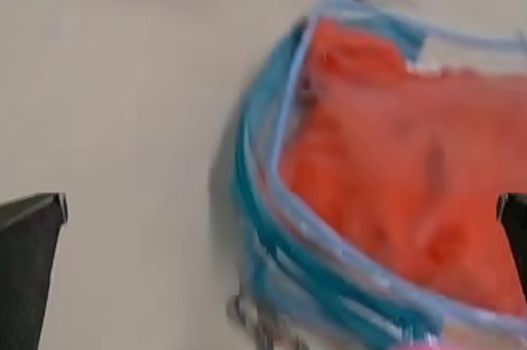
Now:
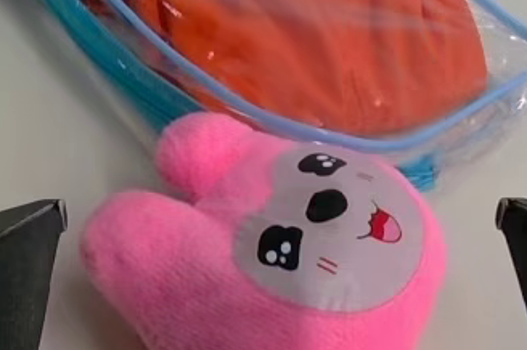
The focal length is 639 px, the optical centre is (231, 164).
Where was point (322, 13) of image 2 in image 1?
out of view
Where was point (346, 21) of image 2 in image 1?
out of view
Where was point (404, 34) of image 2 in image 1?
out of view
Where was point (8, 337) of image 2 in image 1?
on the gripper
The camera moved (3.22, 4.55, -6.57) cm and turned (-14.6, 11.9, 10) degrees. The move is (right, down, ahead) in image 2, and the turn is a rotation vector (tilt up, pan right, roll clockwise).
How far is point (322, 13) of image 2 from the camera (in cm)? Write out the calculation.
Same point in image 1: out of view, so can't triangulate
Estimated depth ≈ 31.3 cm
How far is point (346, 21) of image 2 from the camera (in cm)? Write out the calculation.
Same point in image 1: out of view, so can't triangulate
Estimated depth ≈ 31.3 cm
